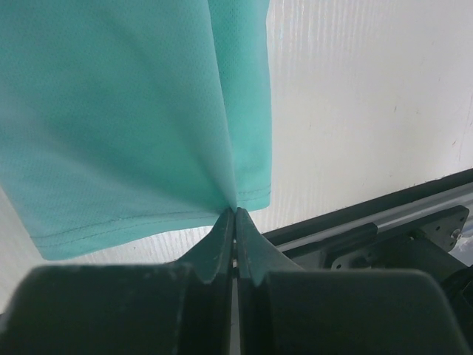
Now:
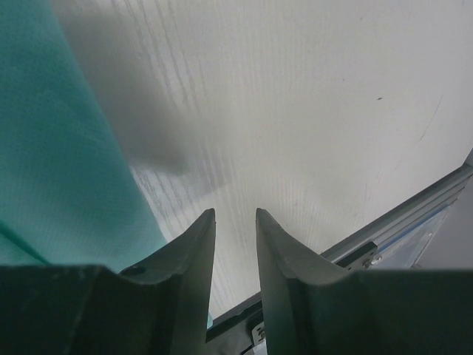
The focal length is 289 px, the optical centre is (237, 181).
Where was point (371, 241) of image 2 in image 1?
[460, 205]
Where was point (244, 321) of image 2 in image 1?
[323, 250]
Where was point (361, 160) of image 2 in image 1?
out of view
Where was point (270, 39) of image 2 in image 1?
out of view
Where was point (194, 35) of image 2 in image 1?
out of view
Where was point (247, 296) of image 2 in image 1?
[338, 203]
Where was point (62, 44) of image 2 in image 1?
out of view
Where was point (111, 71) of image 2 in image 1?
out of view
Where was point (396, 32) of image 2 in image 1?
out of view
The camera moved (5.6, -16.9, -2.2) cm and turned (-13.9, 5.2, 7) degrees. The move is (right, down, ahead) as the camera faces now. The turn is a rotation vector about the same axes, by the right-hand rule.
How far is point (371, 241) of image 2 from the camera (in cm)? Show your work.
In image 1: (460, 205)
Lens distortion: small
Without the rotation = (460, 205) rotated by (13.9, -5.2, -7) degrees = (422, 110)
Parallax in y = 110 − 241 = -131 px
Pixels from centre = 110 − 181 = -71 px
Depth = (focal length × move down − pixels from centre × move ahead) ÷ parallax = (289 × (-16.9) − (-71) × (-2.2)) ÷ (-131) = (-4884.1 − 156.2) ÷ (-131) = -5040.3 ÷ (-131) = 38.5 cm
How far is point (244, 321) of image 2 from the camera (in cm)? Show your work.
In image 1: (323, 250)
Lens distortion: small
Without the rotation = (323, 250) rotated by (13.9, -5.2, -7) degrees = (297, 169)
Parallax in y = 169 − 321 = -152 px
Pixels from centre = 169 − 181 = -12 px
Depth = (focal length × move down − pixels from centre × move ahead) ÷ parallax = (289 × (-16.9) − (-12) × (-2.2)) ÷ (-152) = (-4884.1 − 26.4) ÷ (-152) = -4910.5 ÷ (-152) = 32.3 cm
